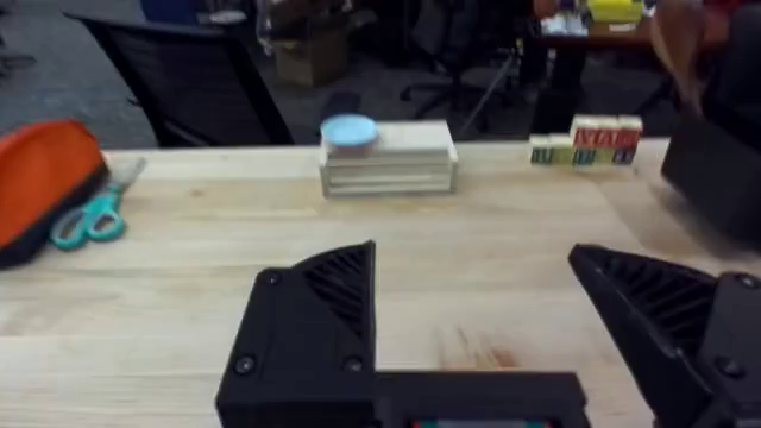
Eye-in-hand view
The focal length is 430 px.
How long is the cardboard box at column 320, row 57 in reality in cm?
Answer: 51.6 centimeters.
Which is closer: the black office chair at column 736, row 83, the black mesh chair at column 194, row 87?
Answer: The black mesh chair.
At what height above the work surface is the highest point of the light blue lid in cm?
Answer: 7.2 centimeters.
